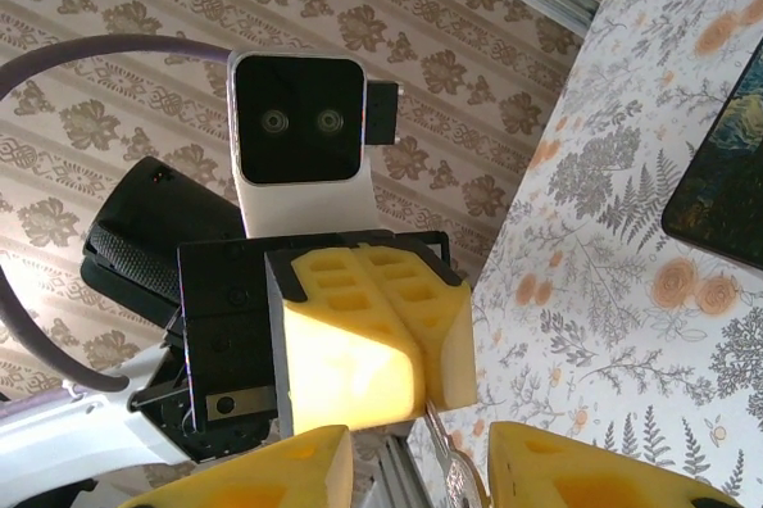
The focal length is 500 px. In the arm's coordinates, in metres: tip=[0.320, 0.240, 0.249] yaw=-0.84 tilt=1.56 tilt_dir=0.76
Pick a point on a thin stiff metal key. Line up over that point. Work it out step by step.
Thin stiff metal key: pixel (468, 499)
Spot straight below the gripper: (464, 462)
Error right in the image ≈ -0.006 m
Error up in the image ≈ -0.002 m
Image right, in the arm's axes = (cos(yaw), sin(yaw)) = (cos(-0.84), sin(-0.84)) = (0.667, -0.745)
Image up, in the arm's axes = (-sin(yaw), cos(yaw)) = (0.745, 0.667)
Move = error right × image right + error up × image up = -0.006 × (0.667, -0.745) + (-0.002) × (0.745, 0.667) = (-0.005, 0.003) m
Target = tip + move = (0.320, 0.240) + (-0.005, 0.003) = (0.315, 0.243) m
Distance to move = √((-0.005)² + 0.003²) = 0.006 m
Lined up before the move (within 0.02 m)? 0.006 < 0.02, so yes
